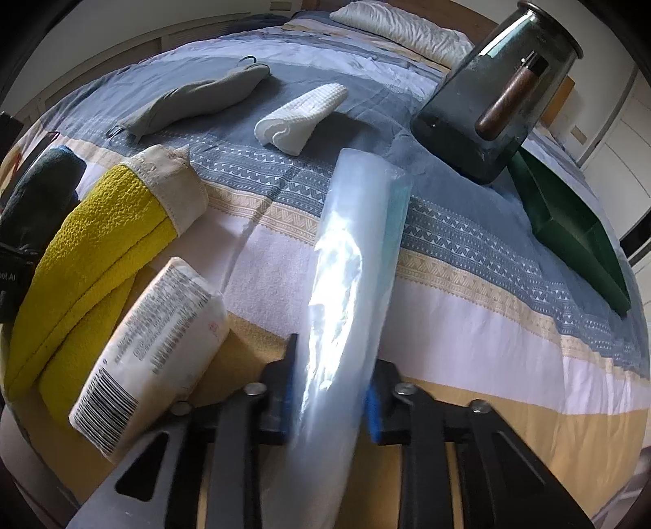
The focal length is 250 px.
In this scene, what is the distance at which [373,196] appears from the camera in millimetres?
121

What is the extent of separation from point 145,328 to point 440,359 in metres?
0.132

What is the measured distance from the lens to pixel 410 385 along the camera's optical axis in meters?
0.081

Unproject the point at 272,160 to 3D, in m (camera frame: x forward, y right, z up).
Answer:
(0.171, -0.043, 0.088)

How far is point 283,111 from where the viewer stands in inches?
6.88

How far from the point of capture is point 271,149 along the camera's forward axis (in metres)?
0.178

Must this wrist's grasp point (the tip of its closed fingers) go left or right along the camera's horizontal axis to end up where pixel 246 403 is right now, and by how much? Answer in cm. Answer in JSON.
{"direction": "left", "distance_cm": 2.7}

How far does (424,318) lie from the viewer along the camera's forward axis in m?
0.130

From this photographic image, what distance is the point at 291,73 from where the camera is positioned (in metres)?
0.292

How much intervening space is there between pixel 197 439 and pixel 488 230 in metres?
0.232

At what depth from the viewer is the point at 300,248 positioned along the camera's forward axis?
140mm

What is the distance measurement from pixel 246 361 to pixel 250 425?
46mm

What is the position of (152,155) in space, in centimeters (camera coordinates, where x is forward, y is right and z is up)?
(10.6, -10.1, 7.1)

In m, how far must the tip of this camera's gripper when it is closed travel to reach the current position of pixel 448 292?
0.076

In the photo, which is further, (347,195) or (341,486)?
(347,195)

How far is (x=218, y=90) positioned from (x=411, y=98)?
0.297 meters

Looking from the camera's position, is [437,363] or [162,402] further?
[437,363]

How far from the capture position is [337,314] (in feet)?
0.315

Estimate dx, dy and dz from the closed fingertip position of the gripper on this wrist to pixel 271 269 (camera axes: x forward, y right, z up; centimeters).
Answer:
(0.1, -3.1, 4.2)

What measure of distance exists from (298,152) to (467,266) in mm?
147

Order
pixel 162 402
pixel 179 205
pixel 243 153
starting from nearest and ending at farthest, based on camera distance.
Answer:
pixel 162 402 → pixel 179 205 → pixel 243 153

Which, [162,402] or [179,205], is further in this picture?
[179,205]

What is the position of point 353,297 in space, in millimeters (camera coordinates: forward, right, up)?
(98, 9, -7)

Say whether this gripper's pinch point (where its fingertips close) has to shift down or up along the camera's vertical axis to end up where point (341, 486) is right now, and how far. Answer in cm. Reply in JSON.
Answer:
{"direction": "down", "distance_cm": 4.2}

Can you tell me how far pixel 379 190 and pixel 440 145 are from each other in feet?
0.581

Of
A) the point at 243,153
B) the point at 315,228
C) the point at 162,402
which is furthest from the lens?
the point at 243,153

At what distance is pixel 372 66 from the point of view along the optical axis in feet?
1.370
